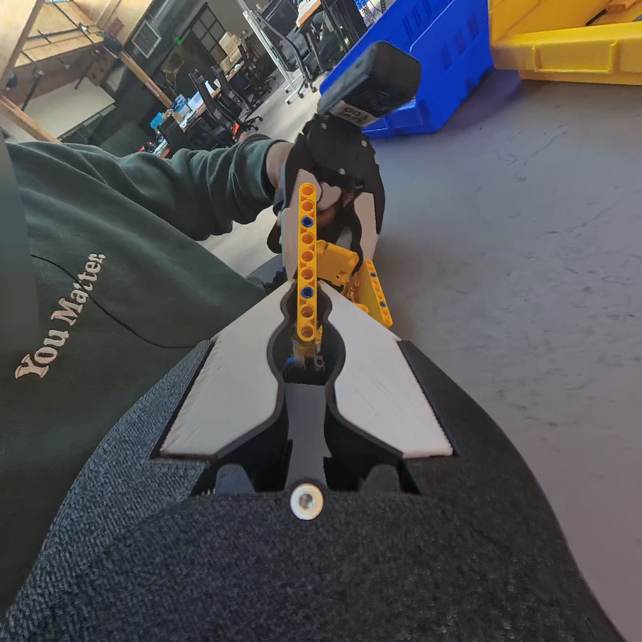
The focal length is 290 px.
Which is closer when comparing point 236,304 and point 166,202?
point 236,304

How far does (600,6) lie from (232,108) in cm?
525.6

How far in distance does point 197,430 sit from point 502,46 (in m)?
0.440

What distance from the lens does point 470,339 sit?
0.708 ft

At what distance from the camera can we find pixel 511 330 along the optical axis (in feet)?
0.665

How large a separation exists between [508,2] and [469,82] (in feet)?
0.254

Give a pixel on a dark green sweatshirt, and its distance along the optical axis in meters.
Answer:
(92, 264), 0.249 meters

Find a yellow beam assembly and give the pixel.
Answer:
(307, 264)

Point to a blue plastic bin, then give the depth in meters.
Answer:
[434,56], 0.321 meters

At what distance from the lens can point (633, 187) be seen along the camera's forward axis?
0.669 ft

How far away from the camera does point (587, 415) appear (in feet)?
0.524

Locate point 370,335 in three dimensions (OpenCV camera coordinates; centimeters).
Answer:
(1.6, 0.4, 9.8)

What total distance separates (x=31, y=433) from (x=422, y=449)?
23.7 centimetres

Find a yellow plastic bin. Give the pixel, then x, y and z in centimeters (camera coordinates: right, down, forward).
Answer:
[574,48], at (20.6, -22.4, 24.0)

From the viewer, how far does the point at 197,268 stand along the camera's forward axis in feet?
1.083

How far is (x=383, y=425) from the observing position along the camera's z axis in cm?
7.1

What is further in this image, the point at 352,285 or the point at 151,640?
the point at 352,285

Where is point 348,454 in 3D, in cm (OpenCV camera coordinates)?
(0.7, 3.3, 7.5)

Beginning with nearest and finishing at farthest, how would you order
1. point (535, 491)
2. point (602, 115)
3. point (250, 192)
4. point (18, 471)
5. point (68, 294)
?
1. point (535, 491)
2. point (18, 471)
3. point (68, 294)
4. point (602, 115)
5. point (250, 192)

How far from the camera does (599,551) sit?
13.6 cm

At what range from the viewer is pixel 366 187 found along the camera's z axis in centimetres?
28.3
